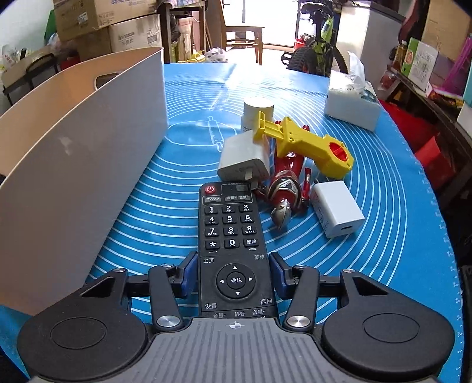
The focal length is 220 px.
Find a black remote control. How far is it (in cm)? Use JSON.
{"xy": [235, 282], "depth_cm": 12.3}
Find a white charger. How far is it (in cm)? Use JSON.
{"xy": [338, 211], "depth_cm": 17.5}
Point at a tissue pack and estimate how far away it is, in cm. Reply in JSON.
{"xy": [348, 105], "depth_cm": 29.0}
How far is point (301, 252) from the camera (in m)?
0.18
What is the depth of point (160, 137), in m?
0.24
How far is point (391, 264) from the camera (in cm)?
16.5
